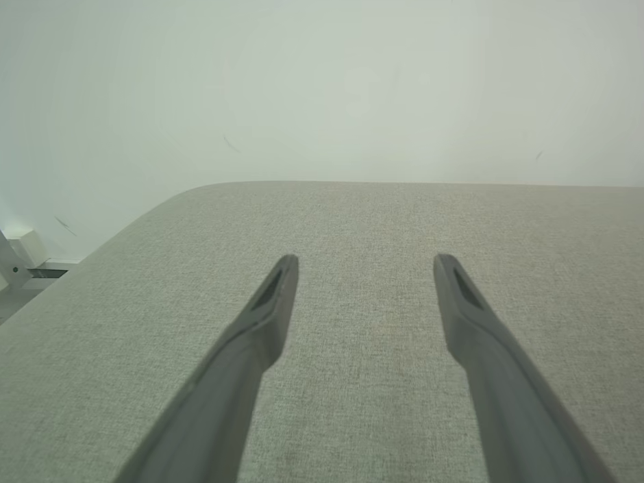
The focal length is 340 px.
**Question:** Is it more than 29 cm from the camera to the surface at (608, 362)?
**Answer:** no

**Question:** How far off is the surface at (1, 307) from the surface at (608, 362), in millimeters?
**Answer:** 1069 mm

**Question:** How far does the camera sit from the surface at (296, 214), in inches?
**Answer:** 15.5 in

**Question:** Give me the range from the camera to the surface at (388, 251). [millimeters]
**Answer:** 301 mm

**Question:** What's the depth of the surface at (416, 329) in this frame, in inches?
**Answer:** 8.8 in

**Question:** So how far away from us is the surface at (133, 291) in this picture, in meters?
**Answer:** 0.304 m

